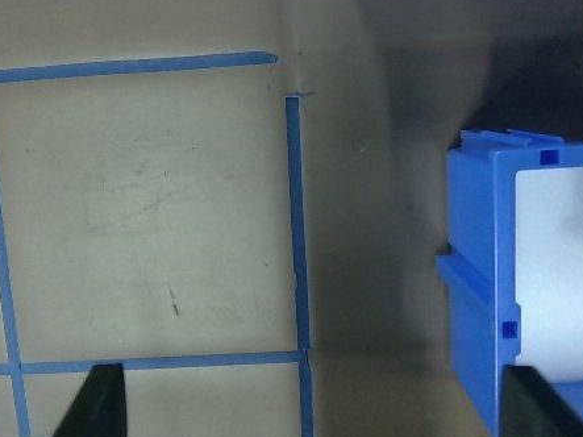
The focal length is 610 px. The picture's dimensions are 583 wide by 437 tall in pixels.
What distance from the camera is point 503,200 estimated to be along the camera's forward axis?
0.348 metres

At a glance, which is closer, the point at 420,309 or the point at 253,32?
the point at 253,32

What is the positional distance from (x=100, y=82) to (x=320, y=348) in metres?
0.272

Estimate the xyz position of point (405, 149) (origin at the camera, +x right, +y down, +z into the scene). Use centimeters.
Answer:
(8.7, -5.3, 46.7)

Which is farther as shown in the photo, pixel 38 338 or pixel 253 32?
pixel 38 338

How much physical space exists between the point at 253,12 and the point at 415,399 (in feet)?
1.092

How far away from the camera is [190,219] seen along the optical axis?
476 mm

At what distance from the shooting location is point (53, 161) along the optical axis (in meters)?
0.463

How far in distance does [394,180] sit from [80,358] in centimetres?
29.2

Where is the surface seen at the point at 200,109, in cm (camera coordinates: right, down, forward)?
(-6.9, -8.3, 45.7)

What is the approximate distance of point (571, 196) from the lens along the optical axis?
1.522 feet

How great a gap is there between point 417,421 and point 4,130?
1.329 ft

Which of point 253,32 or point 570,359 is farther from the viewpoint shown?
point 570,359

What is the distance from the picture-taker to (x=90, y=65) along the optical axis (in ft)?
1.469

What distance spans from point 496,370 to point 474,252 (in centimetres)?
8.6

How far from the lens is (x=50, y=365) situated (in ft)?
1.643

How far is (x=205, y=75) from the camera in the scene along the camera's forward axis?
451 mm

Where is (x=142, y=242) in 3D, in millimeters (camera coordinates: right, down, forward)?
(-118, 19, 479)

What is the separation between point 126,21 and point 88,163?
11.3cm

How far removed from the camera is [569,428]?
11.8 cm

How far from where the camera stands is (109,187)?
46.9 centimetres
